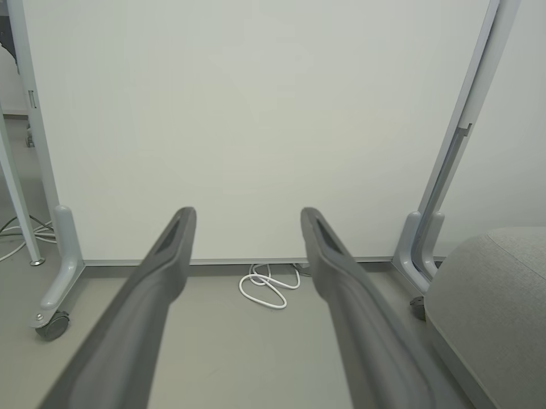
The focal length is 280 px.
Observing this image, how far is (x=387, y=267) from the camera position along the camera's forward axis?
0.97 meters

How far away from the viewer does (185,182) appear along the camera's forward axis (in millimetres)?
665

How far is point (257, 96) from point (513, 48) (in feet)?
2.03

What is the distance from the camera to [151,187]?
0.66 metres

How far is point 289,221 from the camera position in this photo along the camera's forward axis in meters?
0.77

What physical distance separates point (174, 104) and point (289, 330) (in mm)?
599

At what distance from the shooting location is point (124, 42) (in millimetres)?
511

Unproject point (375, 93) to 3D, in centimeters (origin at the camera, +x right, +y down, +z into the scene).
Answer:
(23.7, -25.8, 64.5)

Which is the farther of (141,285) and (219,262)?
(219,262)

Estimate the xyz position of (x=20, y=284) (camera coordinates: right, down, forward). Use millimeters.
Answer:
(-695, 224, 710)

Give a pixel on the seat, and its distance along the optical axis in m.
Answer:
(513, 307), 0.453 m

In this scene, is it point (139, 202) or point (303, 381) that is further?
point (139, 202)

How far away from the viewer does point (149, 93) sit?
562 millimetres

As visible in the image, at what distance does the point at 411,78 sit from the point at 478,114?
222 mm

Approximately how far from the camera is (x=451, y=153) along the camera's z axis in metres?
0.76

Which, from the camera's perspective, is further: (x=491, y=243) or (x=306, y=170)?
(x=306, y=170)

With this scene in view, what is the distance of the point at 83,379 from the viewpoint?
51 millimetres

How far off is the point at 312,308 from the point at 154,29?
2.479 ft
